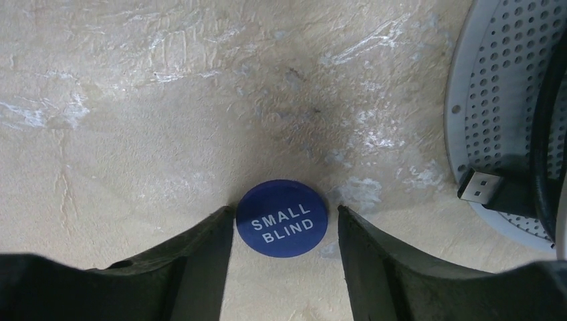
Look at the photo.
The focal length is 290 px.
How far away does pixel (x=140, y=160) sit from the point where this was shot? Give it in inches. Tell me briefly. Pixel (x=140, y=160) is at a depth of 5.5 in.
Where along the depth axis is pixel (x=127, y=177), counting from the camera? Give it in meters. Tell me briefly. Looking through the camera, pixel (x=127, y=177) is about 0.143 m away.
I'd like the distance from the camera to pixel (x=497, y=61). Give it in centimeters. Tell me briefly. Pixel (x=497, y=61) has a depth from the camera of 11.6 cm.
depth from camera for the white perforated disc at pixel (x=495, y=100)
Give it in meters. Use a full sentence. The white perforated disc at pixel (x=495, y=100) lies at roughly 0.124 m from the camera.
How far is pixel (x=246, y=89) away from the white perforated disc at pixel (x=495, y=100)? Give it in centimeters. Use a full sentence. Measured point to point, pixel (x=246, y=89) and the white perforated disc at pixel (x=495, y=100) are 10.7 cm apart.
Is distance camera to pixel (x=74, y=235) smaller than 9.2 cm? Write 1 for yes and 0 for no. 0
